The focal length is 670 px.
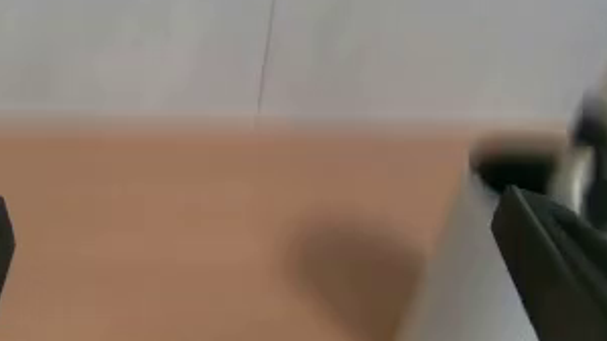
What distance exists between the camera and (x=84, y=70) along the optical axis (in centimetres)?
84.4

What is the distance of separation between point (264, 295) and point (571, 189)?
0.272 meters

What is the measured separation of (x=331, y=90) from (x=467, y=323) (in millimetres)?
536

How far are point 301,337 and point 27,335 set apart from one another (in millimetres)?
231

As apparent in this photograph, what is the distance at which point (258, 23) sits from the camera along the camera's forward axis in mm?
882

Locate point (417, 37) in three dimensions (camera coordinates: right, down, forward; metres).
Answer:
(0.150, -0.179, 0.963)

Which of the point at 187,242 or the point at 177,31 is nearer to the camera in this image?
the point at 187,242

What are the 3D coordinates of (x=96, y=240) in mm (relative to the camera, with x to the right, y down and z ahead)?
(-203, 68, 626)

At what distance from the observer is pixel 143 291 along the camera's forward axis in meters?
0.577

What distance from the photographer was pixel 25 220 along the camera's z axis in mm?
616

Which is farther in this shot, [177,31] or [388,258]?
[177,31]

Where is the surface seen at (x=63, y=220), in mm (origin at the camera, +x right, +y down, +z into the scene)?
(-242, 49, 642)

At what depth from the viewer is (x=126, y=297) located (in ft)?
1.854

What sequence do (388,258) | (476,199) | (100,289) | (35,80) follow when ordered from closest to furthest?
1. (476,199)
2. (100,289)
3. (388,258)
4. (35,80)

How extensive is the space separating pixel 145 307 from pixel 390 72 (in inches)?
21.81

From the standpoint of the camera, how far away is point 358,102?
99.6 centimetres

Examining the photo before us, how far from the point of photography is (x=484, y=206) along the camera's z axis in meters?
0.447

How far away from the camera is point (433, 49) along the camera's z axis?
98.3 centimetres

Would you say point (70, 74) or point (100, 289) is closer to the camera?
point (100, 289)

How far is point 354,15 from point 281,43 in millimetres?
102

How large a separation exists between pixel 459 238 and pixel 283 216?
28.0 centimetres

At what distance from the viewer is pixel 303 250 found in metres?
0.677

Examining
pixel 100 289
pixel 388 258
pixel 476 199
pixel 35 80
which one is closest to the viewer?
pixel 476 199
